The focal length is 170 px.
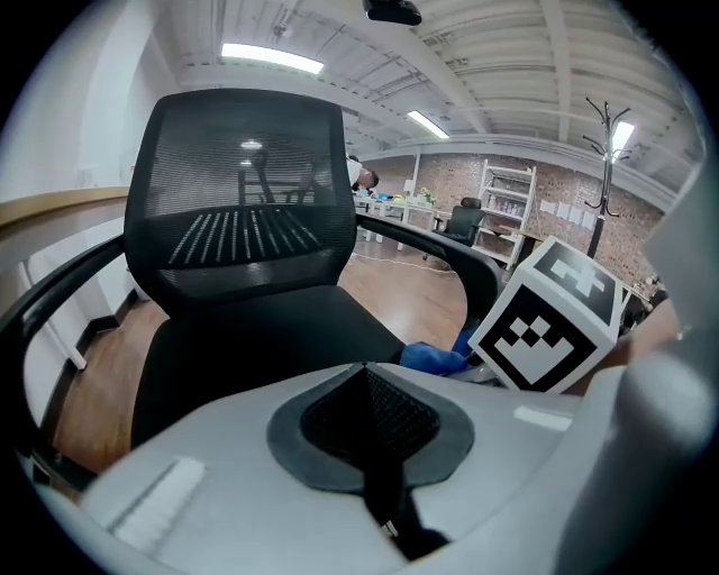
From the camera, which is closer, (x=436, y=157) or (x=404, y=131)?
(x=404, y=131)

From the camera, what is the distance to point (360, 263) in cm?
201.1

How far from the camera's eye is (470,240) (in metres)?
2.115

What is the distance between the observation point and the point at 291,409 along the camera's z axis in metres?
0.058

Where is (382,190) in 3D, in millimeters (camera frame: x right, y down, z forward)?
(717, -3049, 5143)

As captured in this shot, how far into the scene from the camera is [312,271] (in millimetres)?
423

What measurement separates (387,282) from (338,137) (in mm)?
1359

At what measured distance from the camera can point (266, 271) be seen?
35.8cm

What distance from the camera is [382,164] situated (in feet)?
15.924

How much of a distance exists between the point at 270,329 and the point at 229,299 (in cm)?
14.3

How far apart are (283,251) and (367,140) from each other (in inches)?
219.31

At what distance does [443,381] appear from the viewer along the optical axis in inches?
3.08

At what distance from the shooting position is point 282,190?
0.316 meters

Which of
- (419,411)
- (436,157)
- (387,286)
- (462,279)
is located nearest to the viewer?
(419,411)

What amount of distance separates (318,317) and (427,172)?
17.142 feet

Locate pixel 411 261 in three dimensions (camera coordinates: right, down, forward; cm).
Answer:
(71.5, -30.7, 230.9)

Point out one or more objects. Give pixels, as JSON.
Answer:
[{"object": "mesh backrest", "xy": [236, 202]}]

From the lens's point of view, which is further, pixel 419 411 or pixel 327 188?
pixel 327 188
